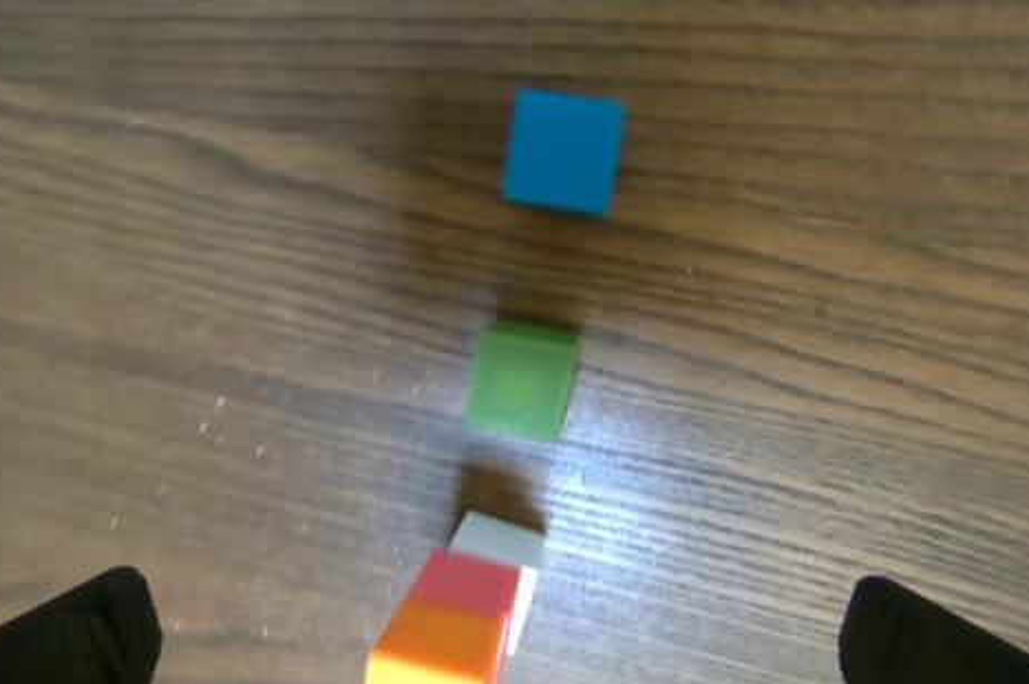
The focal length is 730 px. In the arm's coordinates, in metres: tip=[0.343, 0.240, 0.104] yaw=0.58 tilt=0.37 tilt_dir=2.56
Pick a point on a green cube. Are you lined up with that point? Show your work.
Green cube: pixel (528, 356)
Going straight down, the gripper lands at: (561, 430)
Error right in the image ≈ -0.007 m
Error up in the image ≈ 0.025 m
Image right, in the arm's axes = (cos(yaw), sin(yaw)) = (cos(0.58), sin(0.58)) = (0.836, 0.548)
Image up, in the arm's axes = (-sin(yaw), cos(yaw)) = (-0.548, 0.836)
Move = error right × image right + error up × image up = -0.007 × (0.836, 0.548) + 0.025 × (-0.548, 0.836) = (-0.020, 0.017) m
Target = tip + move = (0.343, 0.240) + (-0.020, 0.017) = (0.323, 0.257) m
Length of the move = √((-0.020)² + 0.017²) = 0.026 m
Lined up (within 0.02 m)? 0.026 ≥ 0.02, so no
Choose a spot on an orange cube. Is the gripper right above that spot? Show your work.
Orange cube: pixel (436, 656)
Going straight down, the gripper lands at: (561, 430)
Error right in the image ≈ -0.021 m
Error up in the image ≈ -0.036 m
Image right, in the arm's axes = (cos(yaw), sin(yaw)) = (cos(0.58), sin(0.58)) = (0.836, 0.548)
Image up, in the arm's axes = (-sin(yaw), cos(yaw)) = (-0.548, 0.836)
Move = error right × image right + error up × image up = -0.021 × (0.836, 0.548) + (-0.036) × (-0.548, 0.836) = (0.002, -0.042) m
Target = tip + move = (0.343, 0.240) + (0.002, -0.042) = (0.345, 0.198) m
Length of the move = √(0.002² + (-0.042)²) = 0.042 m
Lined up (within 0.02 m)? 0.042 ≥ 0.02, so no
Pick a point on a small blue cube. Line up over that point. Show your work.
Small blue cube: pixel (568, 126)
Going straight down, the gripper lands at: (561, 430)
Error right in the image ≈ 0.001 m
Error up in the image ≈ 0.082 m
Image right, in the arm's axes = (cos(yaw), sin(yaw)) = (cos(0.58), sin(0.58)) = (0.836, 0.548)
Image up, in the arm's axes = (-sin(yaw), cos(yaw)) = (-0.548, 0.836)
Move = error right × image right + error up × image up = 0.001 × (0.836, 0.548) + 0.082 × (-0.548, 0.836) = (-0.044, 0.069) m
Target = tip + move = (0.343, 0.240) + (-0.044, 0.069) = (0.299, 0.309) m
Length of the move = √((-0.044)² + 0.069²) = 0.082 m
Lined up before moving (within 0.02 m)? 0.082 ≥ 0.02, so no
